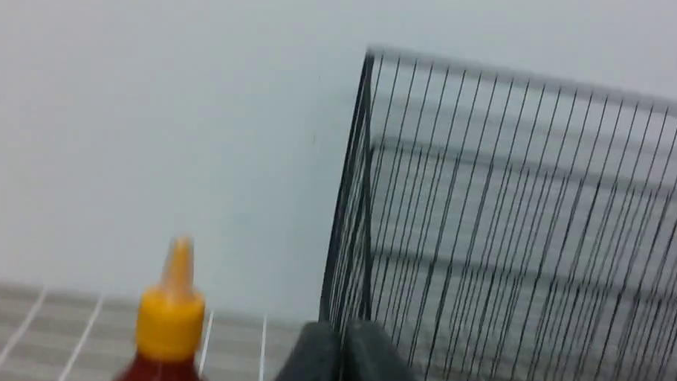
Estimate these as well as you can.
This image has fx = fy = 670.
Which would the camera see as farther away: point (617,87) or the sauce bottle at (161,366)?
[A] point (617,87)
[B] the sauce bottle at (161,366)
[A]
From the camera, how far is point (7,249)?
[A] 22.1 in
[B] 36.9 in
[A]
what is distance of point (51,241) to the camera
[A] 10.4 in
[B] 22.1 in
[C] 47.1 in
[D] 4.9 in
[B]
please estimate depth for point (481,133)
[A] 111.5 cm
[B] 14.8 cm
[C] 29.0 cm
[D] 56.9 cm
[D]
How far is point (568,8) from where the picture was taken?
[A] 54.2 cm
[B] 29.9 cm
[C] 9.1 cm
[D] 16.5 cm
[A]
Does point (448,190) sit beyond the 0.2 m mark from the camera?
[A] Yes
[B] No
[A]
